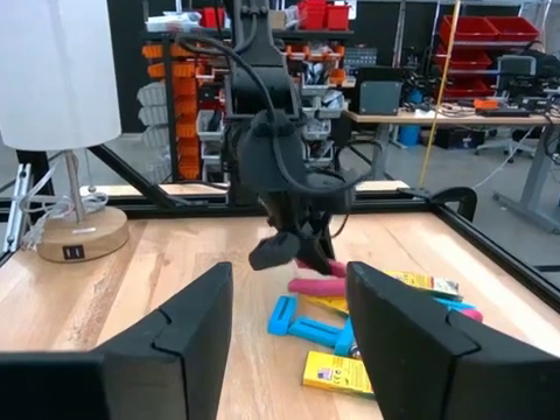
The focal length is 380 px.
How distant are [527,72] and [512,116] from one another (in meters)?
1.647

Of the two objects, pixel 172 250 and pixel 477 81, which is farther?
pixel 477 81

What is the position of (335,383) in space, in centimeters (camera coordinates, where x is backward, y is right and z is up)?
(-34.4, 5.0, -15.7)

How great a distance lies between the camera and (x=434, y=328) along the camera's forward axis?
68 millimetres

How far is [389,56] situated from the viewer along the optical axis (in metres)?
4.812

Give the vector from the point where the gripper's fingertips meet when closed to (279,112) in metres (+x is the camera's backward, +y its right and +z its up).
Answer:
(-0.241, -0.004, 0.109)

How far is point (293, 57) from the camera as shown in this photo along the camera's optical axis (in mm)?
2127

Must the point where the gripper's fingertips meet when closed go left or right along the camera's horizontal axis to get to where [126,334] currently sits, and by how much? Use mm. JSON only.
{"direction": "left", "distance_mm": 29}

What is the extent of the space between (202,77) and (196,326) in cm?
246.9

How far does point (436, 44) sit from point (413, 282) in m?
5.078

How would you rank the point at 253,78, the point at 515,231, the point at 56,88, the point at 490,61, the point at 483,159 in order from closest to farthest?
1. the point at 253,78
2. the point at 56,88
3. the point at 515,231
4. the point at 483,159
5. the point at 490,61

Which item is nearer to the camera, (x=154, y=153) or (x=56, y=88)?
(x=56, y=88)

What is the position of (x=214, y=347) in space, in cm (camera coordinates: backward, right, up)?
(-7.8, -1.4, -2.9)

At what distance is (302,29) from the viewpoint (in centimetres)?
211.2

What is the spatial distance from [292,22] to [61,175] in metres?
1.880

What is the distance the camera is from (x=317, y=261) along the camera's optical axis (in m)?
0.461

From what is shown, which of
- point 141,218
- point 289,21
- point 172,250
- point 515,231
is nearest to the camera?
point 172,250

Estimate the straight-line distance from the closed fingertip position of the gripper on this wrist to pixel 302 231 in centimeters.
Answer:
31.7

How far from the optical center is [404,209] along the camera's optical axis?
73.9 centimetres

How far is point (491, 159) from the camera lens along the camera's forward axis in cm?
413.1

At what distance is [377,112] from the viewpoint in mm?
2269

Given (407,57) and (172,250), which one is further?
(407,57)

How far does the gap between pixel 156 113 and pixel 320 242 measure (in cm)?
239.8

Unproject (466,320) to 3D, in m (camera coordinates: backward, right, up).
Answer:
(-0.072, 0.035, -0.021)

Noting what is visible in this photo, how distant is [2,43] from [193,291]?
48.3 cm

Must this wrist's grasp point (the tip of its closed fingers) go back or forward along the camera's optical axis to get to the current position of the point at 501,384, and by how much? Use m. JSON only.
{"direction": "back", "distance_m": 0.059}

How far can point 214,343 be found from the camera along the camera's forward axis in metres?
0.078
